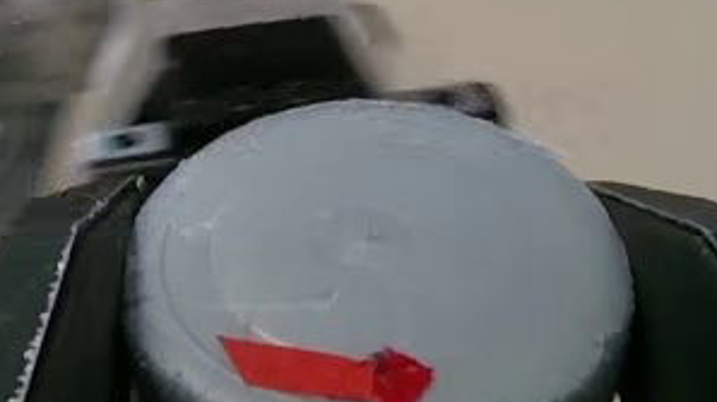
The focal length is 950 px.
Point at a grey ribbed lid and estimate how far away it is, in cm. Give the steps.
Location: (362, 227)
Endpoints: (133, 304), (626, 322)
Size in pixels = sqrt((626 - 133)**2 + (322 - 304)**2) = 493 px
Actual size ~ 4.1 cm
Depth = focal length * actual size / size in pixels = 950 * 4.1 / 493 = 7.9 cm
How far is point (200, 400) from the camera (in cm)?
7.3
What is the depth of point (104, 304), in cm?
8.0
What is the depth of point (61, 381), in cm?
6.7
